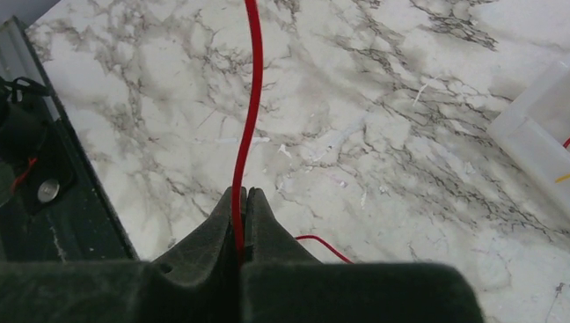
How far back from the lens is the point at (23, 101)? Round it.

49 cm

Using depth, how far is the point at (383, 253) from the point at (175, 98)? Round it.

28 cm

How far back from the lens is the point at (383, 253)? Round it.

31 cm

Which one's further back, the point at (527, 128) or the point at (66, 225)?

The point at (66, 225)

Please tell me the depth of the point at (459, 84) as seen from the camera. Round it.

34 cm

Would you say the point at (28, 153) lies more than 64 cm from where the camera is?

No

